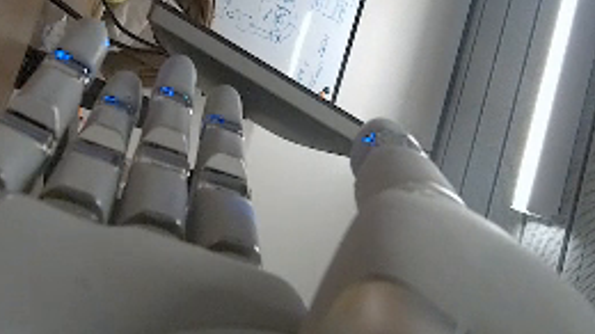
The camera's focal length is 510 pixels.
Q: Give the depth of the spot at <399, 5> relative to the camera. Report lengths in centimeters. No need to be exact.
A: 252 cm
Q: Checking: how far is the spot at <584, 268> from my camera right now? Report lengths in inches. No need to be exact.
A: 68 in
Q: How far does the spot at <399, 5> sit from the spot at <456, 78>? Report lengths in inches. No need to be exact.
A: 18 in
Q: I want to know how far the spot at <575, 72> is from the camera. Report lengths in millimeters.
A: 1872 mm
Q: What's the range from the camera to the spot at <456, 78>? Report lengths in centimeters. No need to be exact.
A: 262 cm
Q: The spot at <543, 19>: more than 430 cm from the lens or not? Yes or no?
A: no
